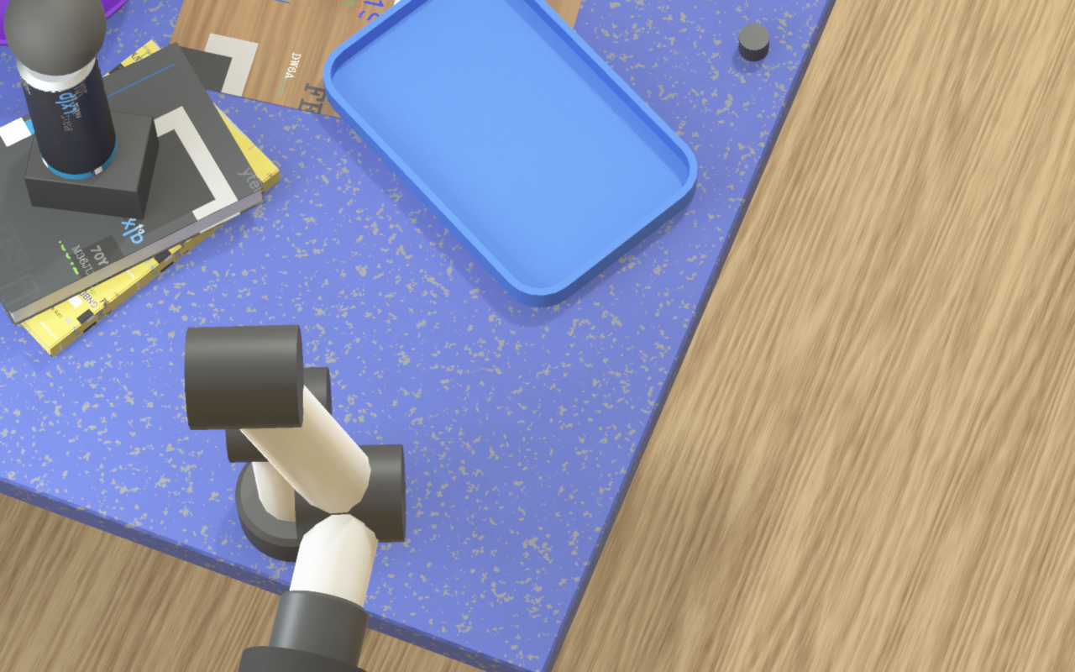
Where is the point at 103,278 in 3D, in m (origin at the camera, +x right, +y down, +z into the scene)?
(-0.301, -0.040, 2.993)

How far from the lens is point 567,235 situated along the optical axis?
118.68 inches

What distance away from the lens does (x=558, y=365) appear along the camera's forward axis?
2976 mm

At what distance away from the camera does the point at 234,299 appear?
118.26 inches

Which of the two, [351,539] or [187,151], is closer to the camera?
[351,539]

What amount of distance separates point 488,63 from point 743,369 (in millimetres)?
840

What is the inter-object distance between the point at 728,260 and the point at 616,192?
882mm

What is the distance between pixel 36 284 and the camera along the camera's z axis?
297.1cm

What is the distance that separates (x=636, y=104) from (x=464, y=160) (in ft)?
0.42

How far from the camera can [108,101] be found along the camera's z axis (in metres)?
3.03

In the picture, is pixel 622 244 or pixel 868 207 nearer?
pixel 622 244

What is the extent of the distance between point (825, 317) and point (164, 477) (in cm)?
106.6

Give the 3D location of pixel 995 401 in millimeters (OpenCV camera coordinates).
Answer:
(407, 59, 3835)

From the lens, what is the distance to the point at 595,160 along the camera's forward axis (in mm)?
3039

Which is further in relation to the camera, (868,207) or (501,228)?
(868,207)

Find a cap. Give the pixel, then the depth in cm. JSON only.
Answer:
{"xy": [753, 42], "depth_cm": 306.3}

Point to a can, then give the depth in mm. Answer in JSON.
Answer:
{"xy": [70, 120], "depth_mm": 2876}

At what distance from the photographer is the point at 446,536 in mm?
2923

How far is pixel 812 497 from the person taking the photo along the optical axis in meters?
3.80
